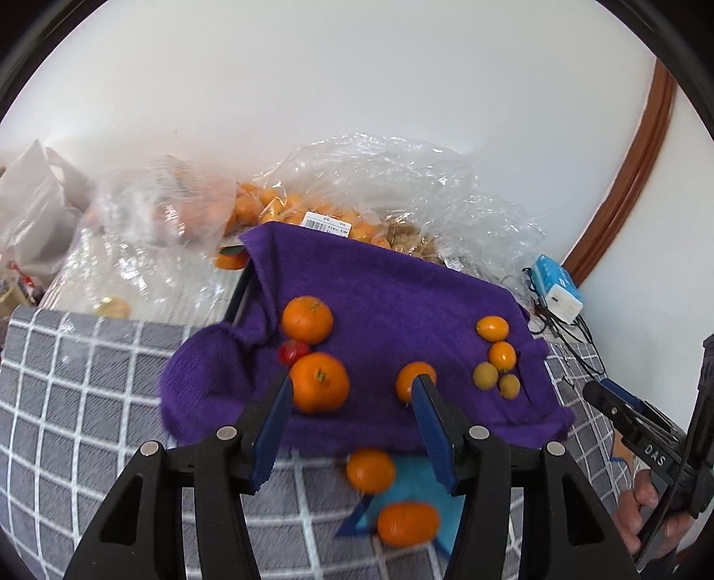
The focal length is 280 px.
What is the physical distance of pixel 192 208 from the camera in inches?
8.81

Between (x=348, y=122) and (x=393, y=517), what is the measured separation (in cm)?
42.5

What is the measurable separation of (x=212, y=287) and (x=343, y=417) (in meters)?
0.139

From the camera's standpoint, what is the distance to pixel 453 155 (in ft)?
0.919

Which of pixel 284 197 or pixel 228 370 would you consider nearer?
pixel 228 370

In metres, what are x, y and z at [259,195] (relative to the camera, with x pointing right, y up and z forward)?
(-0.112, 0.138, 0.297)

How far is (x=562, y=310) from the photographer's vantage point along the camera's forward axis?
417 mm

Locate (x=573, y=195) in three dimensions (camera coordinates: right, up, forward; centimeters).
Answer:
(48.3, 25.2, 41.6)

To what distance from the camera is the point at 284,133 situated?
311 mm

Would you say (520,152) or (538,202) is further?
(538,202)

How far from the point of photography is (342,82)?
271 millimetres

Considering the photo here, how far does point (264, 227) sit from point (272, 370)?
0.145 m

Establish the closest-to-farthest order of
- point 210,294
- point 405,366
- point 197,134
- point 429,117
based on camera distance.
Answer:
point 210,294 < point 405,366 < point 197,134 < point 429,117

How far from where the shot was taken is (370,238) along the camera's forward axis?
1.064ft

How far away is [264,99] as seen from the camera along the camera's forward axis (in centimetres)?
27.0

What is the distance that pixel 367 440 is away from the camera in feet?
0.509

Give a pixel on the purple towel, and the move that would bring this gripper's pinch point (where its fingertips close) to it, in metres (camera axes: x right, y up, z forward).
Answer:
(393,294), offset (0.045, 0.052, 0.171)

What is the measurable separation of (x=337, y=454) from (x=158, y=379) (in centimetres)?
14.0
